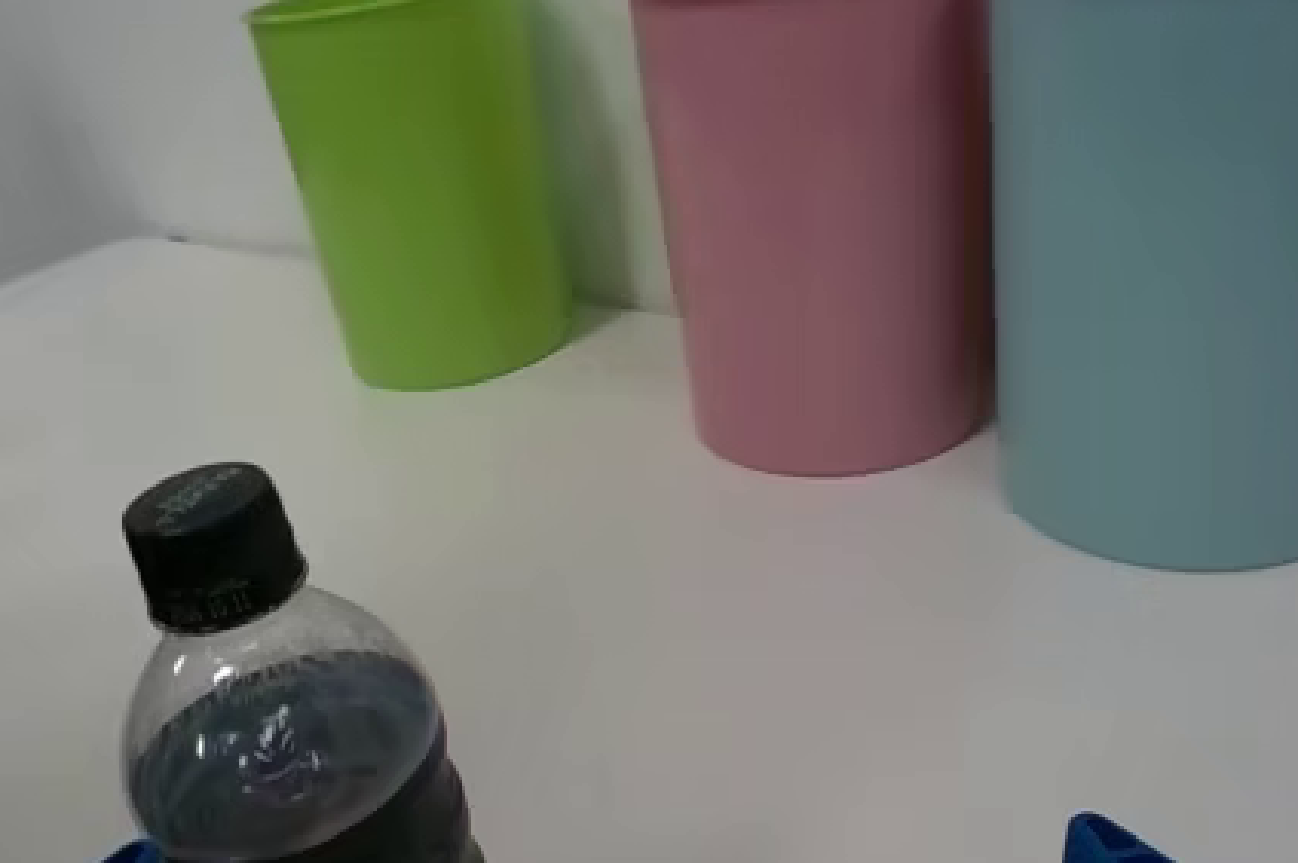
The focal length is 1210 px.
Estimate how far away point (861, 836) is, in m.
0.375
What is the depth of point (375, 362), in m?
0.743
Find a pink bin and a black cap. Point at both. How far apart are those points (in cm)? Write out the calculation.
Pink bin: pixel (821, 157), depth ~ 49.3 cm
Black cap: pixel (194, 552), depth ~ 22.7 cm
Offset in the image plane ~ 22.7 cm
Depth offset = 49.3 - 22.7 = 26.6 cm
Total distance = sqrt(offset in the image plane**2 + depth offset**2) = sqrt(22.7**2 + 26.6**2) = 35.0 cm
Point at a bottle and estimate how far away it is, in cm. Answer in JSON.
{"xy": [301, 797], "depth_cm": 23.7}
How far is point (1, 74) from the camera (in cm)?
118.1
